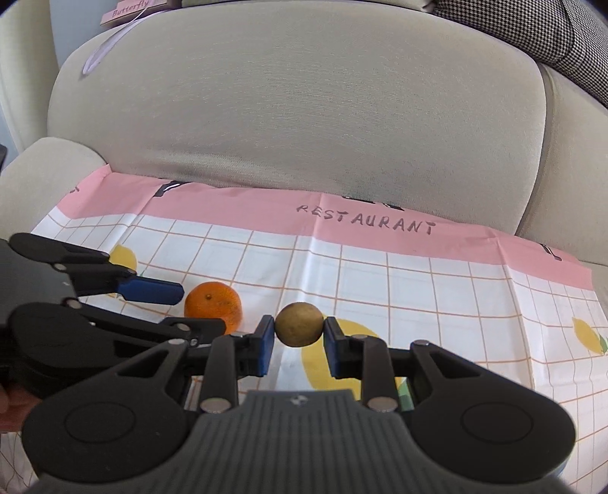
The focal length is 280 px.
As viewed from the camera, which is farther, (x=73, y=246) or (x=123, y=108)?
(x=123, y=108)

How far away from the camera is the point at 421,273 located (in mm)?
272

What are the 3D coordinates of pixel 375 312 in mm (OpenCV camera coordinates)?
(66, 49, 240)

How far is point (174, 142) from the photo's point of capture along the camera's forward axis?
38.5 centimetres

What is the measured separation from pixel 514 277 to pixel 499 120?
21.4 centimetres

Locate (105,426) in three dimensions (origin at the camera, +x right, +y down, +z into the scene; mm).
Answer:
(-39, 34, 40)

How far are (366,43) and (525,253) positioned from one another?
348mm

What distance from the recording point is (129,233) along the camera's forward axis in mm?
297

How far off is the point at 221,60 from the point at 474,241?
1.349 feet

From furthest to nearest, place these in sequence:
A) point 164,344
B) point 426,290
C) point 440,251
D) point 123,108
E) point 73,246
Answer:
1. point 123,108
2. point 440,251
3. point 426,290
4. point 73,246
5. point 164,344

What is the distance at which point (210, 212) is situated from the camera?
323 mm

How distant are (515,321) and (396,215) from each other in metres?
0.189

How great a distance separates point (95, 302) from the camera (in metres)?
0.230

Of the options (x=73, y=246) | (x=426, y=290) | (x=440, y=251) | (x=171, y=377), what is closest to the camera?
(x=171, y=377)

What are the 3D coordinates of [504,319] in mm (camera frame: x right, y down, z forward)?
(205, 64, 228)

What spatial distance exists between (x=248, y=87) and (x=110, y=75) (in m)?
0.280

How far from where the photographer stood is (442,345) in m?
0.218

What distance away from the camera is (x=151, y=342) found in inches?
4.52

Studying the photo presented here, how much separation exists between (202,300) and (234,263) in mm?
77

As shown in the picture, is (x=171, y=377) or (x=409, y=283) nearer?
(x=171, y=377)

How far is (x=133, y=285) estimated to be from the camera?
169mm

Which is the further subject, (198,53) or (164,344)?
(198,53)

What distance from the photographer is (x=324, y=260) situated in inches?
11.00
